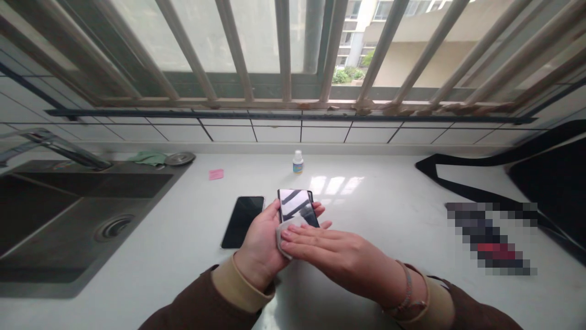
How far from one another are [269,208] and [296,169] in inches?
7.36

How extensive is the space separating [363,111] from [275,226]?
0.425 m

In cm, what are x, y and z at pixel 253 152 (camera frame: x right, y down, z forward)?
(-14.8, -6.0, 49.1)

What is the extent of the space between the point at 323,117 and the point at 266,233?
0.393 m

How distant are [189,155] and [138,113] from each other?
191mm

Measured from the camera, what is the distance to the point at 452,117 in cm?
41.5

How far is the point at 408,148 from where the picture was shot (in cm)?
50.4

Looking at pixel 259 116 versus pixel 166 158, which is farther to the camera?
pixel 166 158

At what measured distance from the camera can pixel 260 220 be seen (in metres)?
0.243

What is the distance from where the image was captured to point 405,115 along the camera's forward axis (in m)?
0.411

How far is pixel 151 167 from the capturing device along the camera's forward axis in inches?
18.83

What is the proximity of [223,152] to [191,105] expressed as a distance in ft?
0.629

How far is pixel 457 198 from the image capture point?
39.8 cm

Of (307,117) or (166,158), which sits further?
(166,158)

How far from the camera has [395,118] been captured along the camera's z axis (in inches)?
16.52

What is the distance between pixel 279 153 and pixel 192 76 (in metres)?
0.328

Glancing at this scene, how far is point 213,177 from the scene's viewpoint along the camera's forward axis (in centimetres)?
45.2

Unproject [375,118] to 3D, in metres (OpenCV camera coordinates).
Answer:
(0.225, -0.181, 0.421)

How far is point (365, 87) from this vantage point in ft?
1.201

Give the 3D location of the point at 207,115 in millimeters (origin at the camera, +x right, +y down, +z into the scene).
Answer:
(-255, -189, 416)
